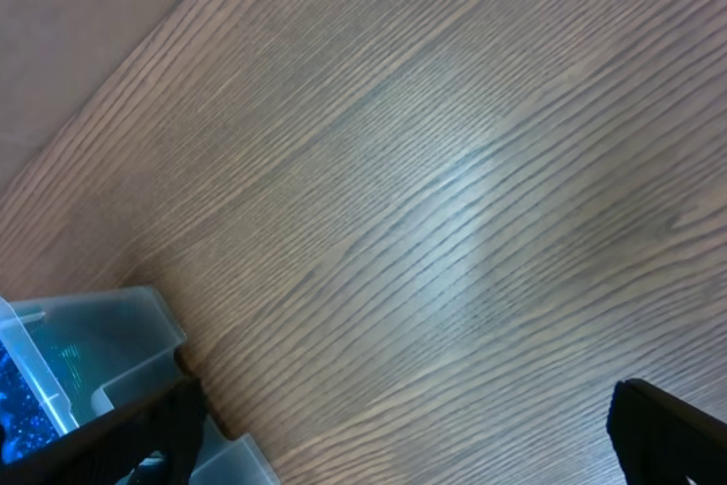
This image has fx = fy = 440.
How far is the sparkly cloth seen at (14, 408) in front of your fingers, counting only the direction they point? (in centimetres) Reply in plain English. The sparkly cloth seen at (14, 408) lies ahead of the gripper tips, along the gripper axis, by 15.3 cm.
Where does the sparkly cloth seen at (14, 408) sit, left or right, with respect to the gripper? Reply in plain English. Aligning the TCP with the sparkly cloth seen at (14, 408) requires a shift to the left.
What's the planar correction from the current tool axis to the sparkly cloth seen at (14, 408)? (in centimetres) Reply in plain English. Aligning the claw with the sparkly cloth seen at (14, 408) in gripper coordinates takes 27.6 cm left and 16.2 cm down.
